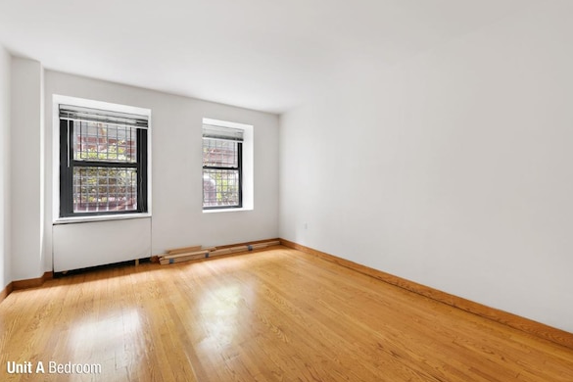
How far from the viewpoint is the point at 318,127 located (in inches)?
158

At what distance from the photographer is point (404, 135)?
9.56 feet

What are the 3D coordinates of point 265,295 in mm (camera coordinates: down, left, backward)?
(1046, 212, -2641)

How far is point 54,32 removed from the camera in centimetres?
221

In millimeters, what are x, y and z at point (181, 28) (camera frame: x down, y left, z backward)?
(-1397, 906, -2209)

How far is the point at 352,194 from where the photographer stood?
138 inches

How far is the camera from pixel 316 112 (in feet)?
13.3

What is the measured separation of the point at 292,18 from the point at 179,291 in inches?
109

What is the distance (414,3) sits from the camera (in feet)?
6.45

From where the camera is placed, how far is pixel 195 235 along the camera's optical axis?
13.1 feet

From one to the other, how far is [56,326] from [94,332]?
361 mm

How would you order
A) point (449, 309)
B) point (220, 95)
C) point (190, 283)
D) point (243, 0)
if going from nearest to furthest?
point (243, 0)
point (449, 309)
point (190, 283)
point (220, 95)

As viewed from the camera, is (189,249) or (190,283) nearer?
(190,283)

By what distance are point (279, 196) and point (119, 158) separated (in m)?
2.63

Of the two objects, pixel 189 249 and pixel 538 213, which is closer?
pixel 538 213

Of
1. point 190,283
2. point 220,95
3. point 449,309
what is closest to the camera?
point 449,309

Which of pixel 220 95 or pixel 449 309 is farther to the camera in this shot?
pixel 220 95

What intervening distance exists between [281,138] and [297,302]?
121 inches

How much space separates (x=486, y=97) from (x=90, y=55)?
3778 mm

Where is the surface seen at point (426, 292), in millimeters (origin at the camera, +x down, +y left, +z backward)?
(1023, -1411, -2706)

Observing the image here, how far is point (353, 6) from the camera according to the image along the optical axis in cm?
199

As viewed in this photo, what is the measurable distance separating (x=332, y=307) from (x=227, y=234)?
2.38 m

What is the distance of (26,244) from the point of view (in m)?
2.69
